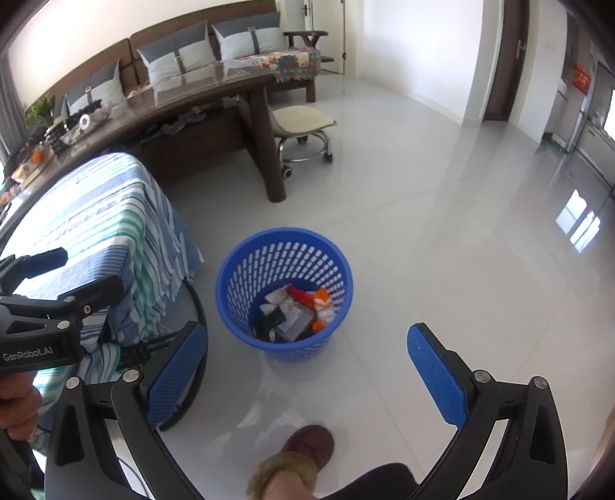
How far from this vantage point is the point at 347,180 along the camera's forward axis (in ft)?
3.21

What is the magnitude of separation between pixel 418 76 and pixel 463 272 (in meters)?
1.92

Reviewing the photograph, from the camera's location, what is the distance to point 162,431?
428 mm

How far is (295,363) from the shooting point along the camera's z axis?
0.56 metres

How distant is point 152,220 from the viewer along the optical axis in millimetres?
335

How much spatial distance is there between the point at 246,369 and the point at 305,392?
0.525 feet

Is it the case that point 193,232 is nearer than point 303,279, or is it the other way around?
point 303,279

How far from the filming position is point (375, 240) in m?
0.79

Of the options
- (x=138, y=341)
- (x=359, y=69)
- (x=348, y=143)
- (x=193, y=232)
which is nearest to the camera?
(x=138, y=341)

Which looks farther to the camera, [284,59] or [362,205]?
[284,59]

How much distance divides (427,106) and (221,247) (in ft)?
6.76

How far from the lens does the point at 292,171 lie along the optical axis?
3.247ft

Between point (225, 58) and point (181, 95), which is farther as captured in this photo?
point (225, 58)

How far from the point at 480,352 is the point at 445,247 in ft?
1.27

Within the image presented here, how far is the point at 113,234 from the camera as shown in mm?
233

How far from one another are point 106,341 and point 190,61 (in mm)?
1998

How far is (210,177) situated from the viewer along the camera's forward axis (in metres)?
1.04

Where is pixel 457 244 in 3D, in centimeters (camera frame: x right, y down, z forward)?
(55.2, -2.3, 76.9)

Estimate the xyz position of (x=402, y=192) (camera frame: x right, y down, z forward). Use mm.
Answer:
(396, -242, 936)

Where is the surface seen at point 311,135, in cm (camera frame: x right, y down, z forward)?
(2.1, -62.1, 121.3)

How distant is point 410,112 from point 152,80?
204.2 centimetres

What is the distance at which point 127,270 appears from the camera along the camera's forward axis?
24.7cm

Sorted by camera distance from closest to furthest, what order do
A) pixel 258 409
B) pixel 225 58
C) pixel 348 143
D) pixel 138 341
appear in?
pixel 138 341 → pixel 258 409 → pixel 348 143 → pixel 225 58
